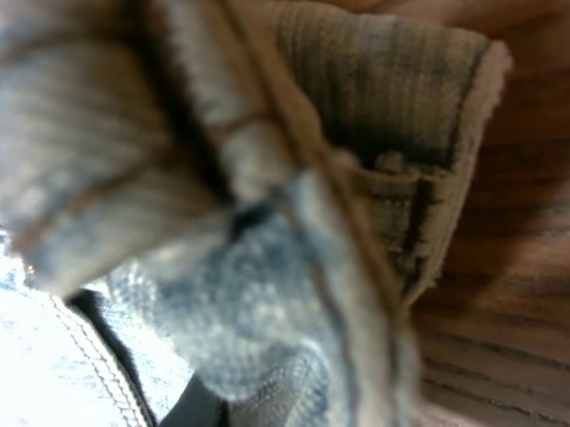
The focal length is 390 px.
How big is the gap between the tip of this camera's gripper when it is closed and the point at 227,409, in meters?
0.037

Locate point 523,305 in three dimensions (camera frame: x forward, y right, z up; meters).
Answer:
(0.067, 0.040, -0.016)

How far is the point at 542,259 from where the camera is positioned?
0.063m

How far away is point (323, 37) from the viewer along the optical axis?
62 mm

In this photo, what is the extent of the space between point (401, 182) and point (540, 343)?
0.122ft

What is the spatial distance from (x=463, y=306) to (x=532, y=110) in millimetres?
36

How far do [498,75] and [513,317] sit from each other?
0.135ft

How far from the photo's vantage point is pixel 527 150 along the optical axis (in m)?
0.060

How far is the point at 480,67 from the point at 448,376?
0.060 metres

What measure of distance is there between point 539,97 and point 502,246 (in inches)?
0.95

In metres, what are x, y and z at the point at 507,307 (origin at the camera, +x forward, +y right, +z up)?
(0.069, 0.039, -0.016)

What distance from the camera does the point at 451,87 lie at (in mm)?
57

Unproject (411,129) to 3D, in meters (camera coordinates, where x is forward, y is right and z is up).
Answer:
(0.061, 0.020, 0.013)

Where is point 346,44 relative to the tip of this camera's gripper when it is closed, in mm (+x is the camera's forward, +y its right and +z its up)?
(-34, 15, 61)

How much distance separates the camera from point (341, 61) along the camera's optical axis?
0.062 meters

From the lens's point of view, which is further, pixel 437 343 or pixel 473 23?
pixel 437 343

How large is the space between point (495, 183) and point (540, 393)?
3.9cm

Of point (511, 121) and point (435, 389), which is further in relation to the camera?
point (435, 389)

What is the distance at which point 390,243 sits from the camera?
6.8 centimetres

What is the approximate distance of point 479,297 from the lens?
2.80 inches

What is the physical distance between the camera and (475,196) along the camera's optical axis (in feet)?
0.216

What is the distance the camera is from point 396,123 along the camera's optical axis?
0.203ft

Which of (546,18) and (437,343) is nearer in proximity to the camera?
(546,18)
